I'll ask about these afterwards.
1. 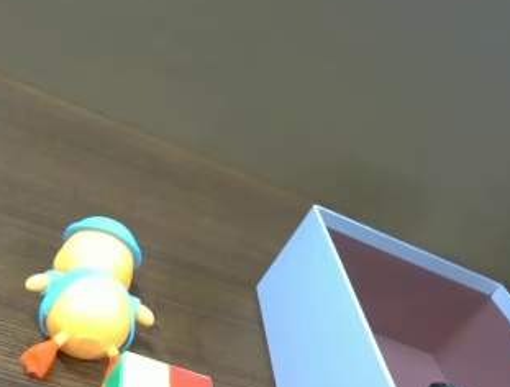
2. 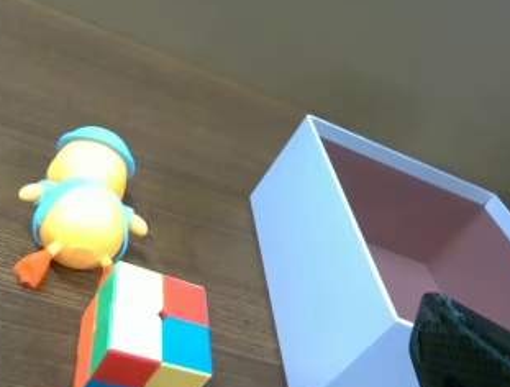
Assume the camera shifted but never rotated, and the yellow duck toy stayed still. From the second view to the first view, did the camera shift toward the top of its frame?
yes
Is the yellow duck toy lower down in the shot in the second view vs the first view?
no
